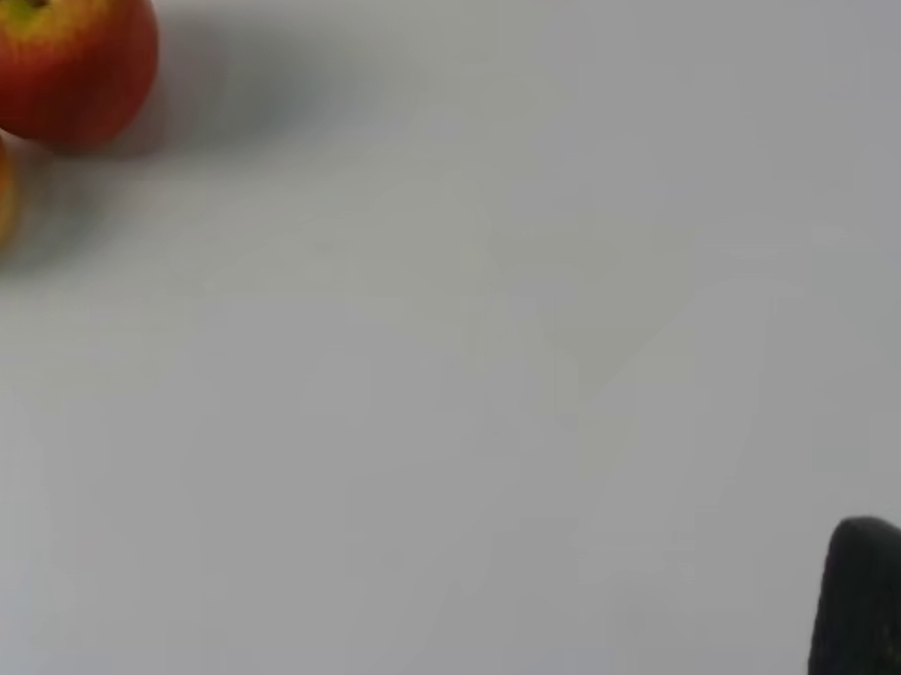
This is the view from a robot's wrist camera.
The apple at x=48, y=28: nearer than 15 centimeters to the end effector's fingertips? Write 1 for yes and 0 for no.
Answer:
0
